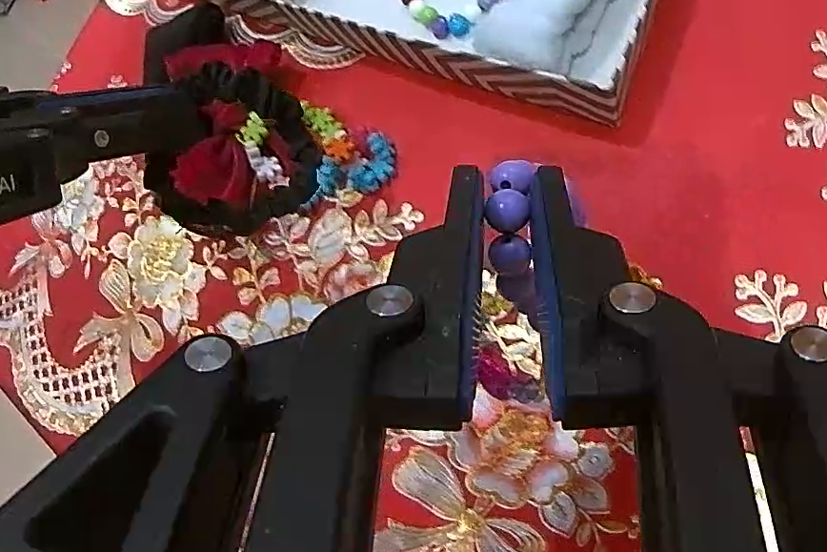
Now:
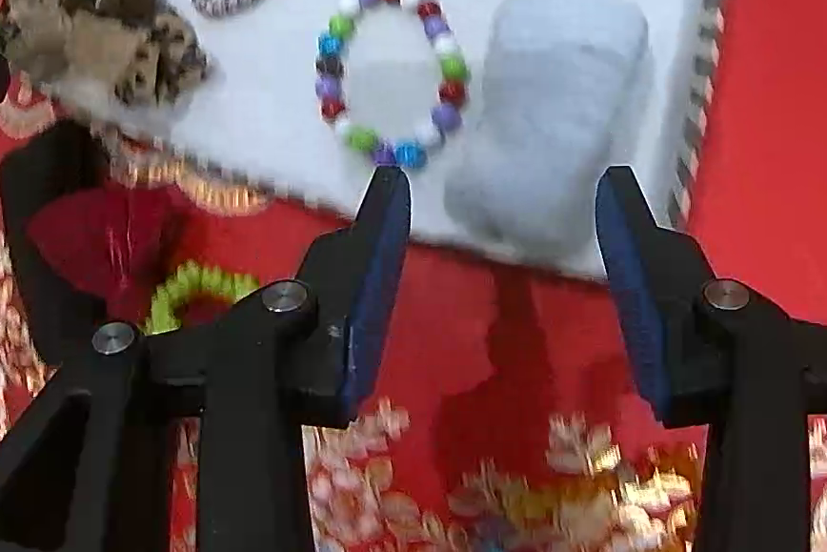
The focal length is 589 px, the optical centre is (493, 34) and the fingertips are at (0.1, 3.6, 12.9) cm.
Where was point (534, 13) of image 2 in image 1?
out of view
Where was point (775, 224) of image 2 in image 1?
[730, 95]
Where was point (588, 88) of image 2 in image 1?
out of view
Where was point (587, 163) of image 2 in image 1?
[565, 5]
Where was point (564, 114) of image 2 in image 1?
out of view
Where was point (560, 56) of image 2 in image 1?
out of view
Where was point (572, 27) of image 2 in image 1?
out of view
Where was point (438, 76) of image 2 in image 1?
out of view
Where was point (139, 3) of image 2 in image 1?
out of view
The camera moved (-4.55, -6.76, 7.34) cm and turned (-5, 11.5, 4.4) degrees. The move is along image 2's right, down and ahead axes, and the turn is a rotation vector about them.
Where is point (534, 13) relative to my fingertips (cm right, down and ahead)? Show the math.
In image 1: out of view, so can't triangulate
Depth ≈ 18.6 cm
Right of the camera = (x − centre x) × depth ÷ focal length = (534 − 493) × 18.6 ÷ 589 = 1.3 cm
Down from the camera = (y − centre y) × depth ÷ focal length = (13 − 34) × 18.6 ÷ 589 = -0.7 cm
From the fingertips = (right, down, depth) − fingertips = (1.3, -0.7, 18.6) − (0.1, 3.6, 12.9) = (1.2, -4.3, 5.7) cm
Between the fingers? no
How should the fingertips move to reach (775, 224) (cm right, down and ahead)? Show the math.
In image 1: (730, 95)
Lens distortion: too large to triangulate
Depth ≈ 18.2 cm
Right of the camera ≈ 9.9 cm
Down from the camera ≈ 6.7 cm
From the fingertips = (right, down, depth) − fingertips = (9.9, 6.7, 18.2) − (0.1, 3.6, 12.9) = (9.8, 3.1, 5.3) cm
Between the fingers? no
